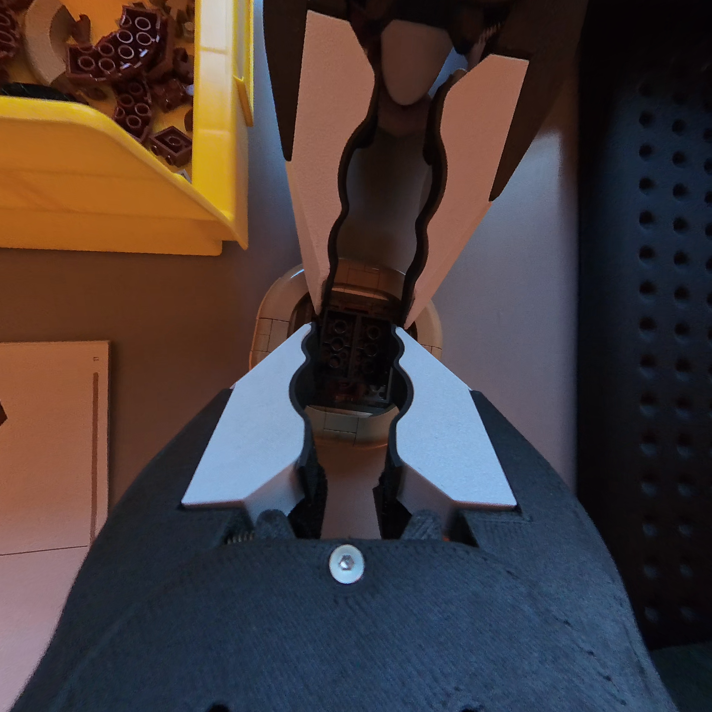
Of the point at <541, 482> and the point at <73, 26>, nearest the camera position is the point at <541, 482>.
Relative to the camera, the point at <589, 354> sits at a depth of 18.0 cm.
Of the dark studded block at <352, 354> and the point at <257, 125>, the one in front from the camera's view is the dark studded block at <352, 354>.
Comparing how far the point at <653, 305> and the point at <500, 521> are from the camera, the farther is the point at <653, 305>.
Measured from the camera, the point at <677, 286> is 17.7 cm away.
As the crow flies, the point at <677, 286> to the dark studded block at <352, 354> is 20.1 cm.
